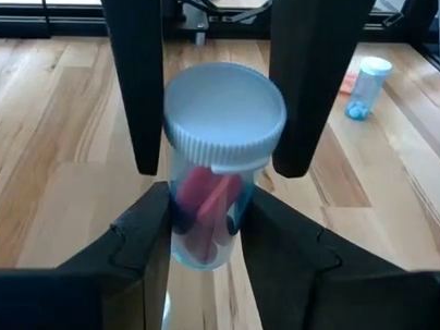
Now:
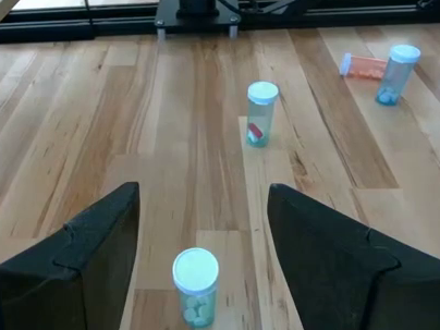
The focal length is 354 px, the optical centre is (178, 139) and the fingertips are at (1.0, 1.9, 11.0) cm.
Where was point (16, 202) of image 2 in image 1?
out of view
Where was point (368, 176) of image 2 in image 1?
[340, 194]
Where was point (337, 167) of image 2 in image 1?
[306, 183]
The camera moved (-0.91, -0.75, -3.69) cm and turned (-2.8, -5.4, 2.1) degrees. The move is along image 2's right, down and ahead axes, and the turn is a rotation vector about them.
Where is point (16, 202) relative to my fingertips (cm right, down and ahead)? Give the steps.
Same point in image 1: out of view, so can't triangulate
Depth ≈ 32.0 cm
Right of the camera = (x - centre x) × depth / focal length = (16 - 178) × 32.0 / 354 = -14.6 cm
Down from the camera = (y - centre y) × depth / focal length = (202 - 139) × 32.0 / 354 = 5.7 cm
From the fingertips = (right, down, depth) - fingertips = (-14.6, 5.7, 32.0) - (1.0, 1.9, 11.0) = (-15.6, 3.8, 21.0) cm
Would closing now pinch that exact spot? no
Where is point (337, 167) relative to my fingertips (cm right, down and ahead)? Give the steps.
Same point in image 1: (306, 183)
Lens distortion: small
With the camera's turn undone = (306, 183) rotated by (2.8, 5.4, -2.1) degrees = (346, 161)
Parallax in x = 346 - 337 = 9 px, too small to triangulate
Depth ≈ 32.5 cm
Right of the camera = (x - centre x) × depth / focal length = (337 - 178) × 32.5 / 354 = 14.6 cm
Down from the camera = (y - centre y) × depth / focal length = (167 - 139) × 32.5 / 354 = 2.6 cm
From the fingertips = (right, down, depth) - fingertips = (14.6, 2.6, 32.5) - (1.0, 1.9, 11.0) = (13.6, 0.7, 21.5) cm
Would closing now pinch that exact spot? no
